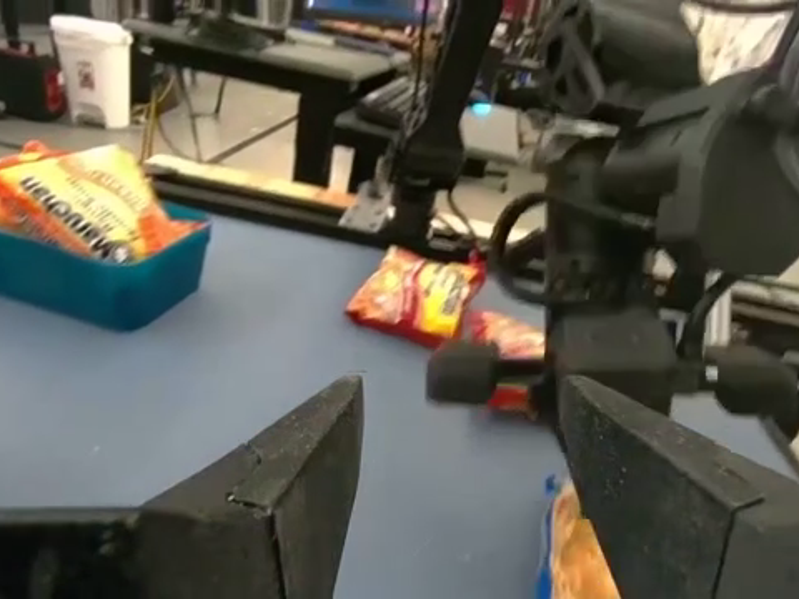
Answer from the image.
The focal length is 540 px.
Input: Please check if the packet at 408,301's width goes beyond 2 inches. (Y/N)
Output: Y
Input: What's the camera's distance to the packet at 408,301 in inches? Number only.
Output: 19.9
